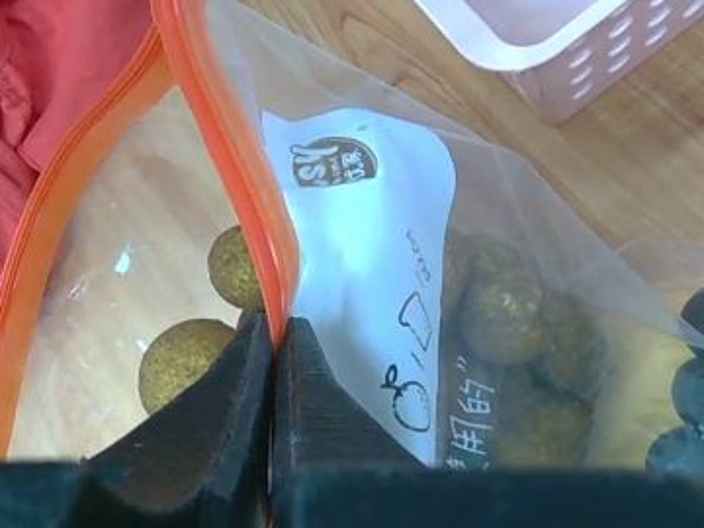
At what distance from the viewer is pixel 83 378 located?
0.346 m

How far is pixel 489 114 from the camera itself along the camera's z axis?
30.1 cm

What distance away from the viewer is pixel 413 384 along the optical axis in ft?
0.444

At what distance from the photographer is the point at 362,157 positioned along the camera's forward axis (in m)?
0.157

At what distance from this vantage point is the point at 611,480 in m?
0.034

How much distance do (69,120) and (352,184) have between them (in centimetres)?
24.0

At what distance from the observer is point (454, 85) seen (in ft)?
1.009

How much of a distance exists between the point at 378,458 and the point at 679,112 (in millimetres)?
239

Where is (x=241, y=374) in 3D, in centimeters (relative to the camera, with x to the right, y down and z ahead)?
(-1.6, 1.6, 11.0)

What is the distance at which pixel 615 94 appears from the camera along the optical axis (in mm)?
286

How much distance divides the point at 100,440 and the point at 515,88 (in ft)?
0.758

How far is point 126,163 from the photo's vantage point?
14.03 inches

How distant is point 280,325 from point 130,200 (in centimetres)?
24.5

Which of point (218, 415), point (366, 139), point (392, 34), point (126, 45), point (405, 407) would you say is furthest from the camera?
point (126, 45)

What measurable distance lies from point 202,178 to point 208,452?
0.270 metres

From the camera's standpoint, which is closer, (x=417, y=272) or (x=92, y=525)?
(x=92, y=525)

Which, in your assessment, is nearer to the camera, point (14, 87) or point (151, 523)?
point (151, 523)

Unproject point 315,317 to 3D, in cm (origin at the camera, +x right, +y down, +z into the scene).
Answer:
(-0.6, 0.9, 13.5)

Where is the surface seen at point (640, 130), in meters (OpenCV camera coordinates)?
(0.105, -0.049, 0.281)

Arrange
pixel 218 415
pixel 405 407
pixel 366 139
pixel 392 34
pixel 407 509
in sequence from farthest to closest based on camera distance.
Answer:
pixel 392 34, pixel 366 139, pixel 405 407, pixel 218 415, pixel 407 509

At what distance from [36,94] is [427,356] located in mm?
289

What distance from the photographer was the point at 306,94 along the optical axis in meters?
0.166

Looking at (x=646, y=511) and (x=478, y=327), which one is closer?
(x=646, y=511)
